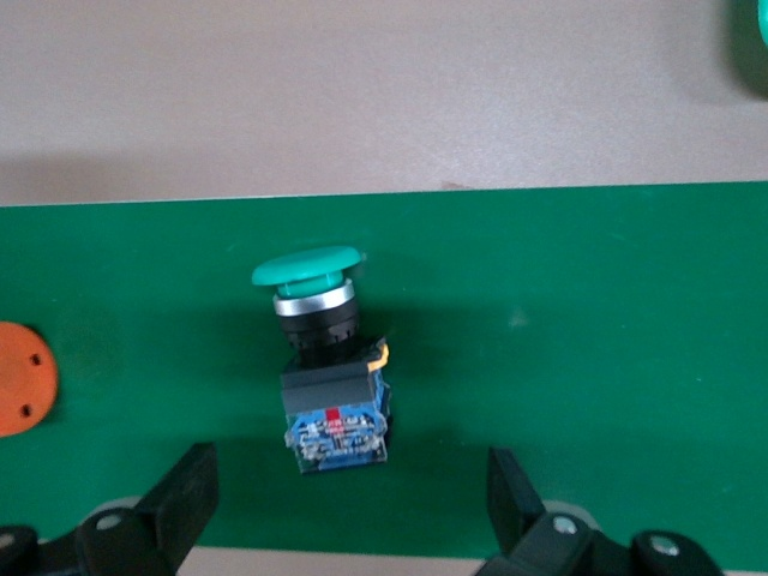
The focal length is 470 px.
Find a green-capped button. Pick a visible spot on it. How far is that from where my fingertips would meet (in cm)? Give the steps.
Where the fingertips would meet: at (356, 459), depth ~ 16.4 cm
Green-capped button: at (307, 273), depth ~ 15.6 cm
Ahead = object depth - fingertip depth = 15.6 - 16.4 = -0.8 cm
Right of the fingertips ~ -1.6 cm
Down from the fingertips ~ -6.5 cm
Distance = sqrt(ahead**2 + right**2 + down**2) = sqrt((-0.8)**2 + (-1.6)**2 + (-6.5)**2) = 6.7 cm
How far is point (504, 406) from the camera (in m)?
0.181
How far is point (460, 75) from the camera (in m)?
0.237
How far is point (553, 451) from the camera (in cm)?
18.1
